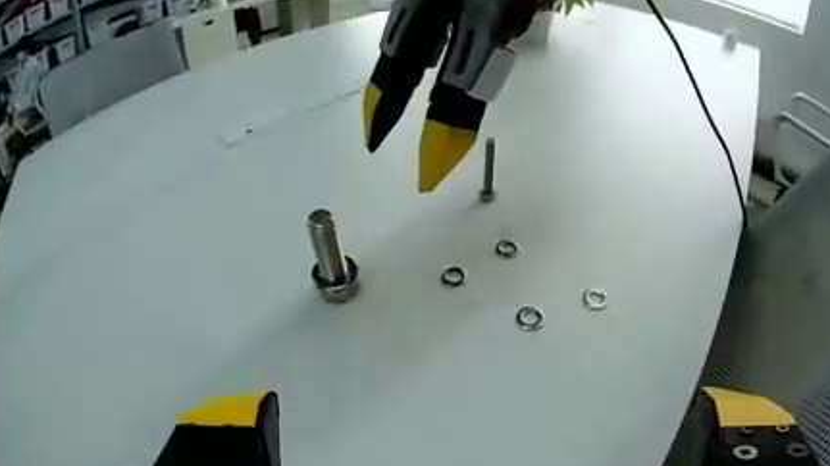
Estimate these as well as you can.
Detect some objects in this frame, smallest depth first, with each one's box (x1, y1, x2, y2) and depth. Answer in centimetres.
1. metal nut: [516, 306, 545, 331], 26.9 cm
2. white cabinet: [175, 10, 237, 69], 190.0 cm

